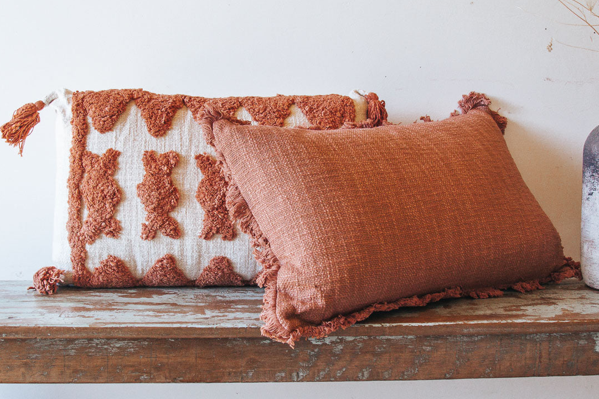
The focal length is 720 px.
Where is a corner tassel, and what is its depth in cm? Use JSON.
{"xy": [21, 124], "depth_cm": 115.7}
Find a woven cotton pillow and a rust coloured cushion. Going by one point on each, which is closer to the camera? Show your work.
Woven cotton pillow: pixel (153, 185), depth ≈ 113.8 cm
Rust coloured cushion: pixel (383, 216), depth ≈ 98.2 cm
Depths: 98.2 < 113.8
Closer to the camera: rust coloured cushion
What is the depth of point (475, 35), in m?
1.32
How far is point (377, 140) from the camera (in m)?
1.07
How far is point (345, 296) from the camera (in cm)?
93.8
